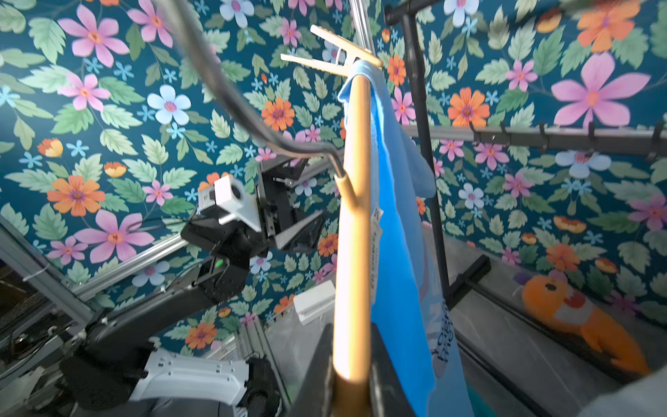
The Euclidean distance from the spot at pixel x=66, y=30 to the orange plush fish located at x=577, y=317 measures 1.161 m.
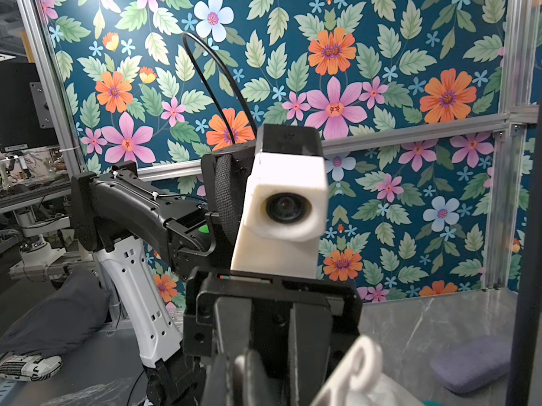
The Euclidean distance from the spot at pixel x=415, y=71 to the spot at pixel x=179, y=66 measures 0.516 m.
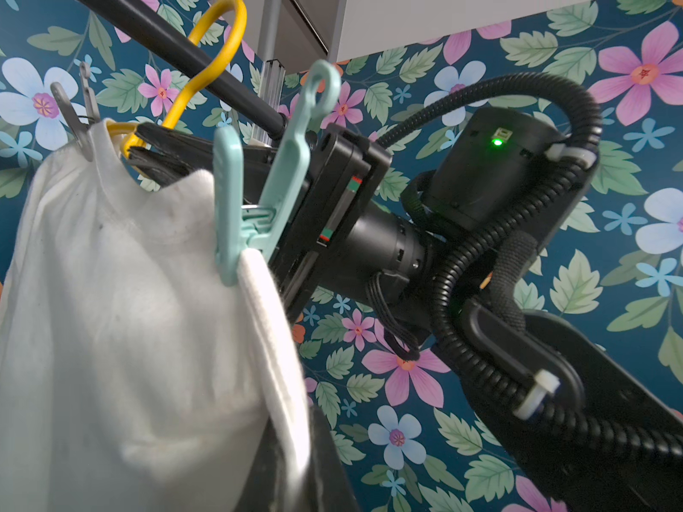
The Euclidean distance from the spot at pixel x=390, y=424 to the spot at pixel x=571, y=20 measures 0.574 m.
